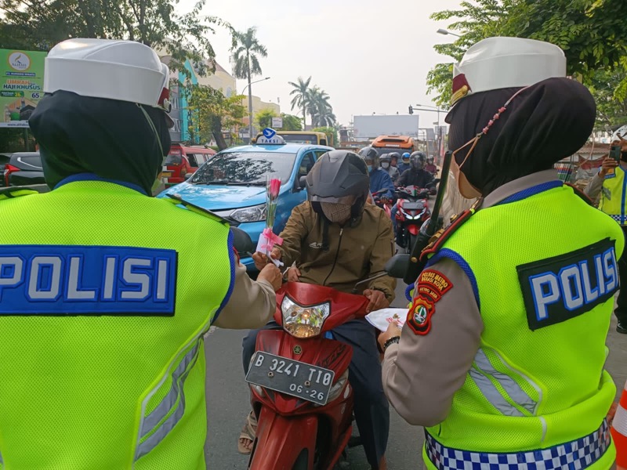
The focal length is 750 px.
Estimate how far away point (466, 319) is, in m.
1.68
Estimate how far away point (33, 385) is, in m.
1.60
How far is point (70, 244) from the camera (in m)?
1.63
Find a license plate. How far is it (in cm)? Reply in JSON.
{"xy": [291, 377], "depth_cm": 241.7}
